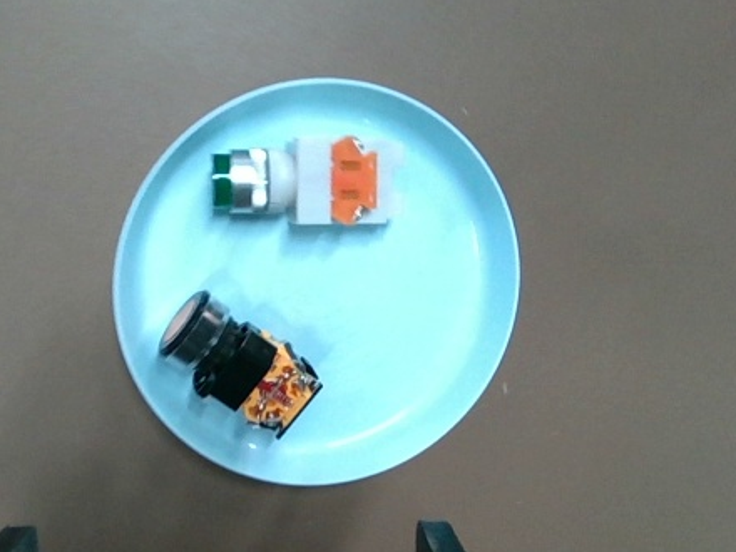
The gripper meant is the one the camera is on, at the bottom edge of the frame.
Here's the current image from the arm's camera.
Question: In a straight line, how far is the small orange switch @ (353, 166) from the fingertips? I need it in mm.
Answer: 162 mm

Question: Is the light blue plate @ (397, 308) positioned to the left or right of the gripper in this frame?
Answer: right

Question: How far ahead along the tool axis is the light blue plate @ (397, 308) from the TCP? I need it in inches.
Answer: 5.9 in

